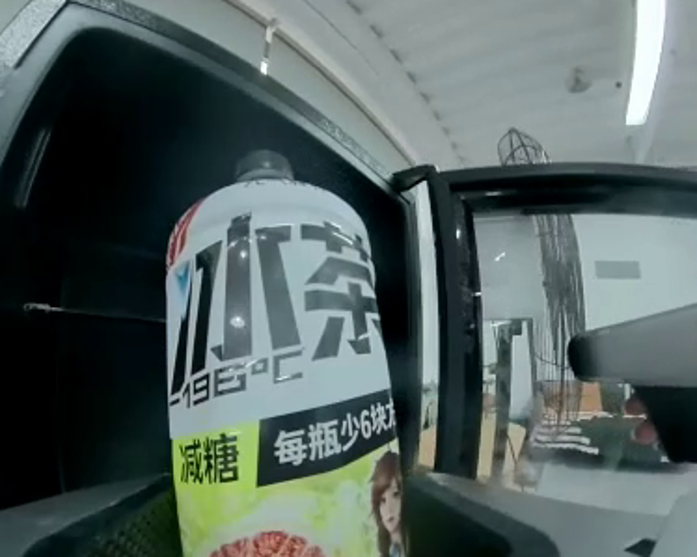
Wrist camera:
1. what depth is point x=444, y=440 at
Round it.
Depth: 0.24 meters.
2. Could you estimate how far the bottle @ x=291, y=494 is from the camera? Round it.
The depth is 0.05 meters.
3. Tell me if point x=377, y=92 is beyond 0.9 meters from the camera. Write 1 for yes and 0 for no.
1
